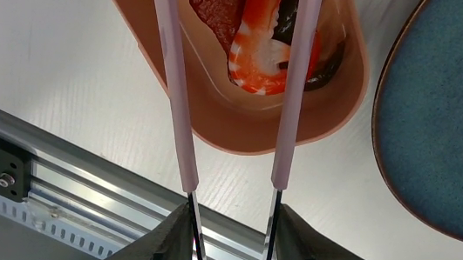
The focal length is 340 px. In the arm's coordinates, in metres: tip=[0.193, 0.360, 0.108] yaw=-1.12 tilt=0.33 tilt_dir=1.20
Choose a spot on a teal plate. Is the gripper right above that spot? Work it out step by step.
Teal plate: pixel (442, 118)
Spot straight below the gripper: (261, 129)
Offset right in the image: about 0.101 m
Offset up in the image: about 0.010 m
Image right, in the arm's axes = (cos(yaw), sin(yaw)) = (cos(-1.12), sin(-1.12)) = (0.436, -0.900)
Image up, in the arm's axes = (-sin(yaw), cos(yaw)) = (0.900, 0.436)
Move = offset right * image right + offset up * image up = 0.101 * (0.436, -0.900) + 0.010 * (0.900, 0.436) = (0.053, -0.087) m
Target = tip + move = (0.193, 0.360) + (0.053, -0.087) = (0.246, 0.273) m
Length of the move = sqrt(0.053^2 + (-0.087)^2) = 0.102 m
Lined up (within 0.02 m)? 0.102 >= 0.02, so no
